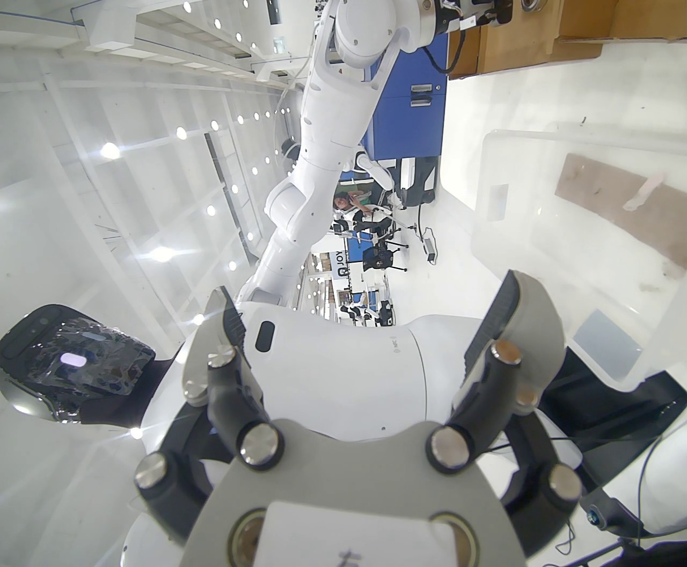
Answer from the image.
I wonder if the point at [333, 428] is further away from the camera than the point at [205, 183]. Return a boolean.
false
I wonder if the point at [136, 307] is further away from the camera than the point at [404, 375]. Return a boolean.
true
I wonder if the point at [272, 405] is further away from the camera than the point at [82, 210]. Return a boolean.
false
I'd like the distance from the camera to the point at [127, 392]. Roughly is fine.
It's 40 centimeters away.
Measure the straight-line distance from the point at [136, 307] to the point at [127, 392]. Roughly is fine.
The distance is about 402 centimeters.
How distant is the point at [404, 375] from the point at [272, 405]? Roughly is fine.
21 centimeters
